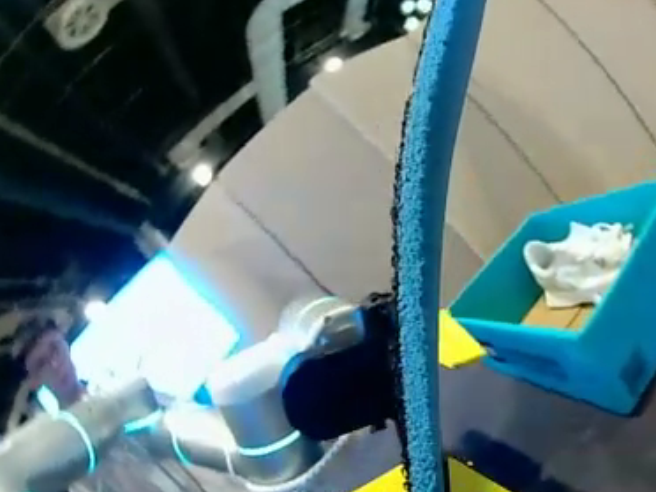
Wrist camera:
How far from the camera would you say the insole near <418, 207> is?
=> Roughly 0.063 m from the viewpoint.
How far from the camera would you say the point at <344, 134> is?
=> Roughly 1.837 m from the viewpoint.
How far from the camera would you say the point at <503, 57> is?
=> Roughly 1.875 m from the viewpoint.
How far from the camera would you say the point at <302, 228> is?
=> Roughly 1.878 m from the viewpoint.
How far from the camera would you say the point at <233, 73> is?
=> Roughly 5.021 m from the viewpoint.
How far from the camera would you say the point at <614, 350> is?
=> Roughly 0.285 m from the viewpoint.
